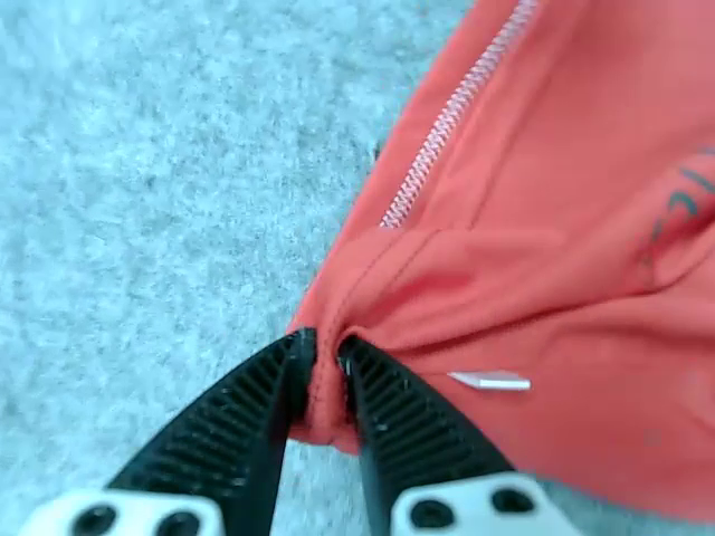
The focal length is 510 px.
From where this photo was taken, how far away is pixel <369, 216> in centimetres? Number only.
15.1
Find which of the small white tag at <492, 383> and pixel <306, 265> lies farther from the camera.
pixel <306, 265>
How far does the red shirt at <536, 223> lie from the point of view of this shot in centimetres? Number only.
14.8
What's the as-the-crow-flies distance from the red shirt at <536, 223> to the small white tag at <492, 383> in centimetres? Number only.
4.8
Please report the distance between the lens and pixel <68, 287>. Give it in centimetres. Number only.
16.4
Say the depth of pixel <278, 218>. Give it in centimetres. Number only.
16.6
